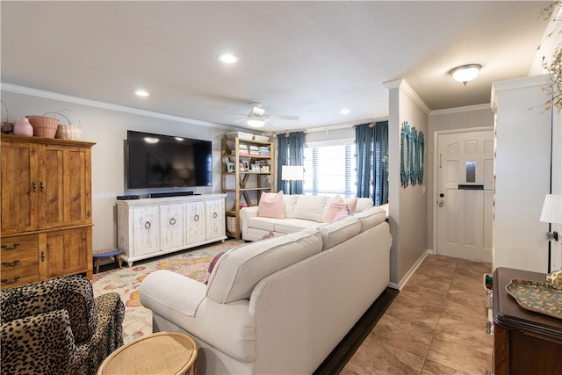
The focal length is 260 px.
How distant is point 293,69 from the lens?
2.65 m

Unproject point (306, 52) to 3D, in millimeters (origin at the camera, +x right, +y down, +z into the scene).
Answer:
(217, -1171, 2271)

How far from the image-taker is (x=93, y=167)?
3.84m

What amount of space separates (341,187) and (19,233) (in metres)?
4.98

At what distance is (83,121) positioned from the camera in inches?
147

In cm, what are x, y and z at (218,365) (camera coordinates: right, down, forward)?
(-32, 90, 133)

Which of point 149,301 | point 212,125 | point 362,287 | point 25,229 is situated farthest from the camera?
point 212,125

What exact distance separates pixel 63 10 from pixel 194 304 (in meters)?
2.04

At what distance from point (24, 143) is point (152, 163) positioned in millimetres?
1580

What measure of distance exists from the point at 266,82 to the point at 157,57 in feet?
3.73

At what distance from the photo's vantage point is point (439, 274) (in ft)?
11.6

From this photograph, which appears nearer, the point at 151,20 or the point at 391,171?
the point at 151,20

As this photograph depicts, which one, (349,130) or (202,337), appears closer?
(202,337)

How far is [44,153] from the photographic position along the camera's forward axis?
3010 mm

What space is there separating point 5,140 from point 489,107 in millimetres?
6198

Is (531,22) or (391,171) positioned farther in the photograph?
(391,171)

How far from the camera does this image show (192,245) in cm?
459

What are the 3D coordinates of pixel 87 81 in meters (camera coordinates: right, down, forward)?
(-2.20, -1.21, 2.98)

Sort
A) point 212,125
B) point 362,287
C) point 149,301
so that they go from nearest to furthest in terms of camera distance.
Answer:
point 149,301 → point 362,287 → point 212,125

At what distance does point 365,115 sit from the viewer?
4742mm

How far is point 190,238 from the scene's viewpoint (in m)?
4.57

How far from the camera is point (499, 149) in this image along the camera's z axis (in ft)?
7.18

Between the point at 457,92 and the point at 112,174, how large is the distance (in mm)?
5046
